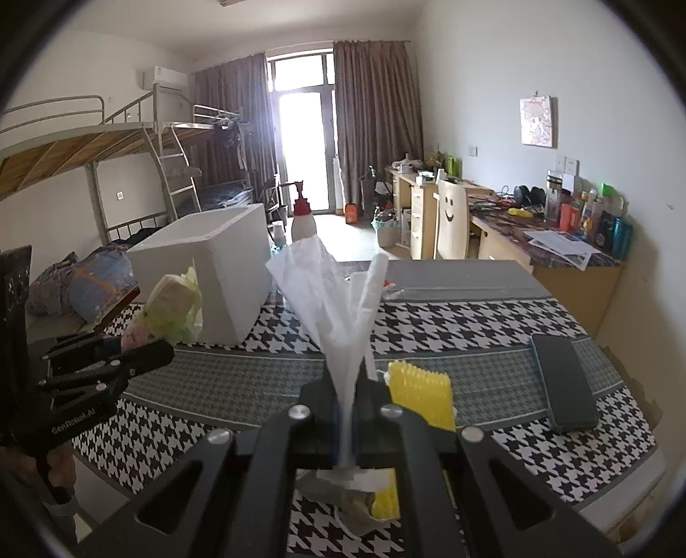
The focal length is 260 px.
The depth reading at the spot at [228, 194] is 307 cm.
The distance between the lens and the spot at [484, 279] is 47 cm.
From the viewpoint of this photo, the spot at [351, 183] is 351 cm away.
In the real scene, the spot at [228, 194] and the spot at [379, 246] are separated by 210 cm, point to point.
